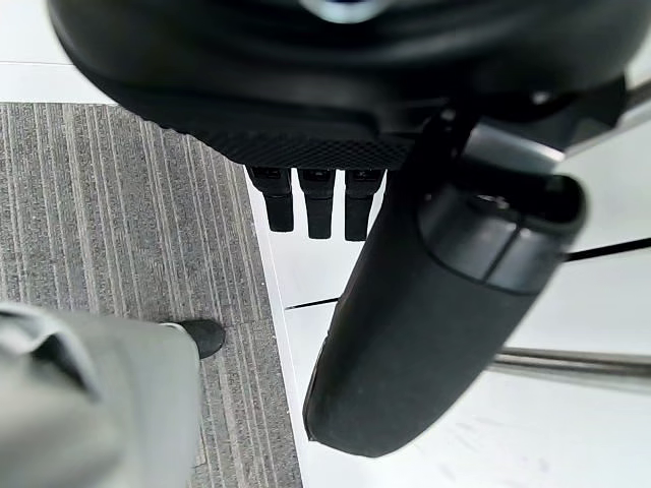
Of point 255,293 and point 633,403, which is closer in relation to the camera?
point 633,403

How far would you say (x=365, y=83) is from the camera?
0.046 m

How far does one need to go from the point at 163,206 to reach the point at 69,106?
0.234m

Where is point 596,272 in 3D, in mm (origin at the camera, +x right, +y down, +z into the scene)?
(87, 5, 103)

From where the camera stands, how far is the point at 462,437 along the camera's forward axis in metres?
0.169

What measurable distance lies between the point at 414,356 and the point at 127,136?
70.7cm

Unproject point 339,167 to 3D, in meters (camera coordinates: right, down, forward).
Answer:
(0.000, -0.023, 0.078)

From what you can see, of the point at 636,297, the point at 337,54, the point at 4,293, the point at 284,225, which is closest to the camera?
the point at 337,54

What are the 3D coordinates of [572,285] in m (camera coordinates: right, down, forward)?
(0.083, 0.010, 0.110)

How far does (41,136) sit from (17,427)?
61.4 cm

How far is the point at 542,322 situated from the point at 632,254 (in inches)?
1.56

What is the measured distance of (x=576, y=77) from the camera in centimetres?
4.4

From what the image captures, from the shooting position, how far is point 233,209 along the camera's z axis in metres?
0.637

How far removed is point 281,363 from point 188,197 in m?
0.379

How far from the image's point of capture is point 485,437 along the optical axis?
0.504 ft

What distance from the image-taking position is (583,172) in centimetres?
10.1

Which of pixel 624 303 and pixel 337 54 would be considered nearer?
pixel 337 54

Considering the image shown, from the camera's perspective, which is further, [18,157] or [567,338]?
[18,157]

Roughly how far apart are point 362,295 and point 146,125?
70.8cm

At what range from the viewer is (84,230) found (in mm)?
529

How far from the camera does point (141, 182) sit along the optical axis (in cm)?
57.5

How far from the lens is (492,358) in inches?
2.56

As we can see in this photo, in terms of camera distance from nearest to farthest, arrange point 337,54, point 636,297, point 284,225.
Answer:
point 337,54 → point 636,297 → point 284,225
